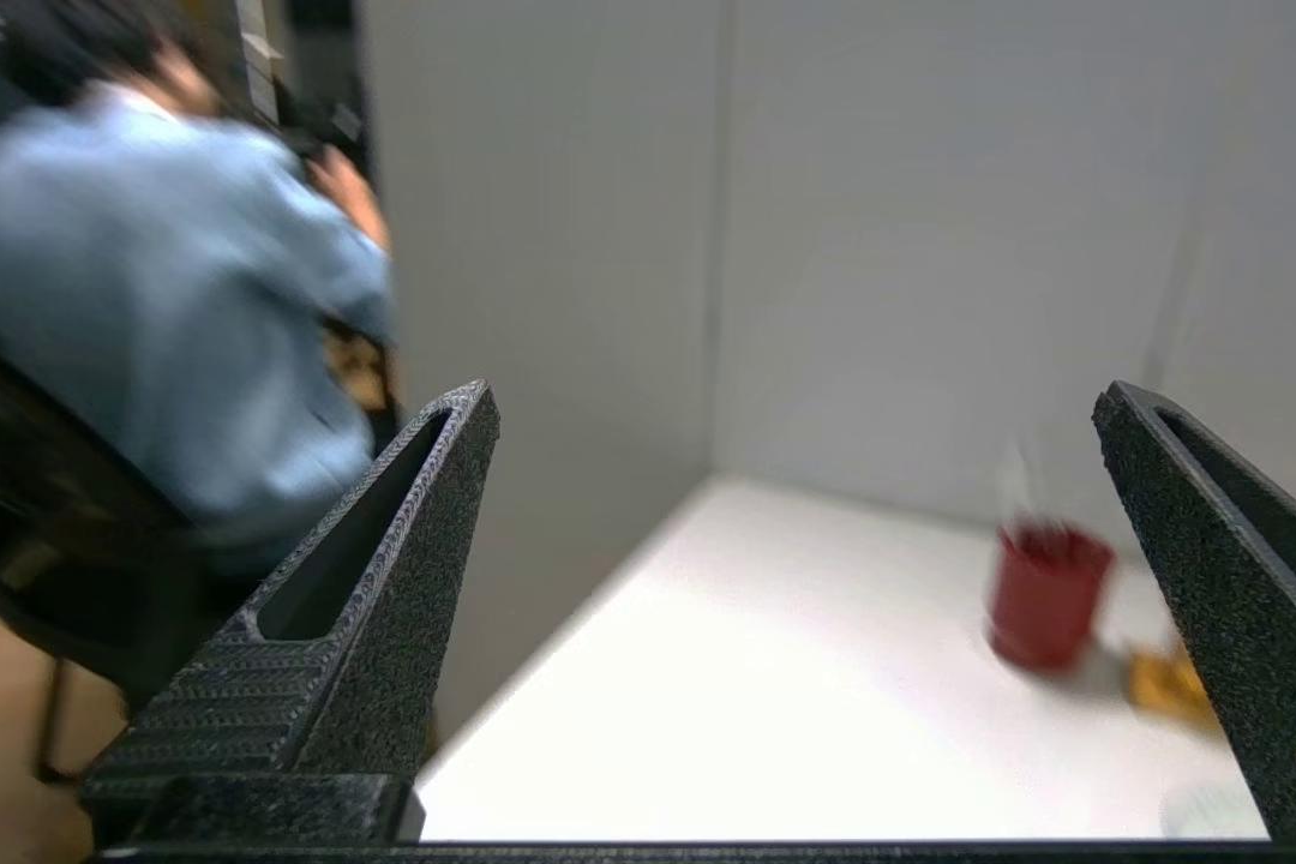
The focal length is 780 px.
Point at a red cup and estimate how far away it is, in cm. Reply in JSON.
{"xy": [1047, 592], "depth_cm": 53.2}
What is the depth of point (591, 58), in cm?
73.8
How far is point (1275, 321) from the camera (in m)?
0.610
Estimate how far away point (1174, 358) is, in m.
0.648
